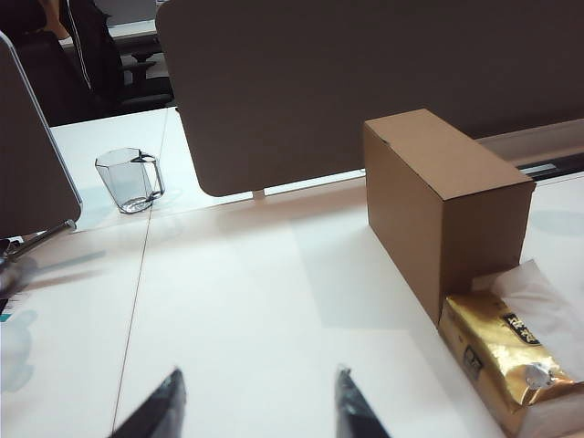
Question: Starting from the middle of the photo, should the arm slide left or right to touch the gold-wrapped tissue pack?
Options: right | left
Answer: right

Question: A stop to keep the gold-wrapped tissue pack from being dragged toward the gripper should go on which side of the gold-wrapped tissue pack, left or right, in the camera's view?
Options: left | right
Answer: left

